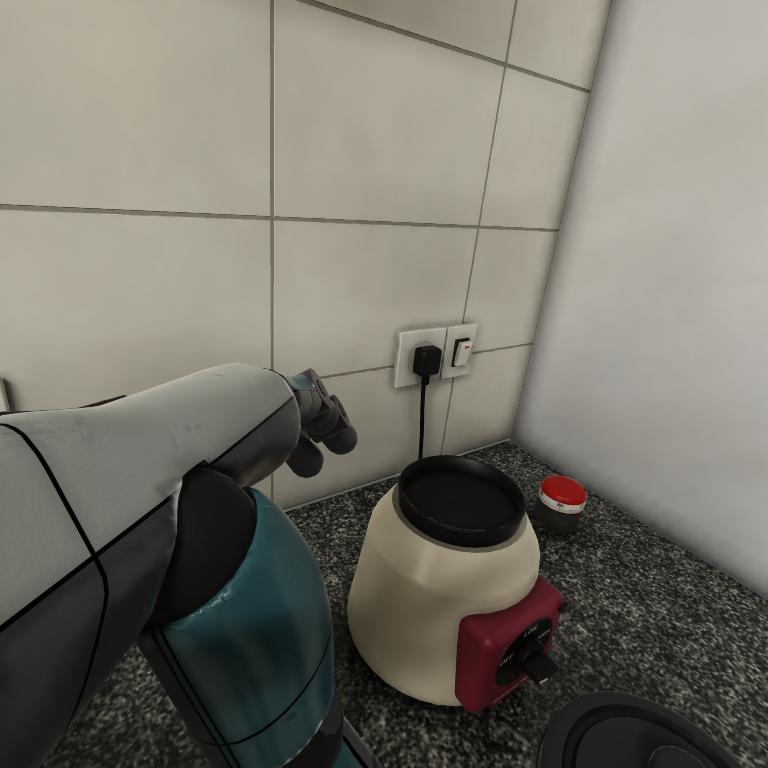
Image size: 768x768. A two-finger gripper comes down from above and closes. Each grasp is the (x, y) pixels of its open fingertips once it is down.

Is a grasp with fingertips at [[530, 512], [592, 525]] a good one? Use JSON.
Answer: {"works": false, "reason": "slips"}

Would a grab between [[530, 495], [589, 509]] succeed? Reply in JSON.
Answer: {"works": true}

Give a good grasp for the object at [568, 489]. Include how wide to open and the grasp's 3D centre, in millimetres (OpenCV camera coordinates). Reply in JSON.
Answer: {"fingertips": [[530, 493], [590, 514]], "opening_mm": 82, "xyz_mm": [248, 170, 665]}

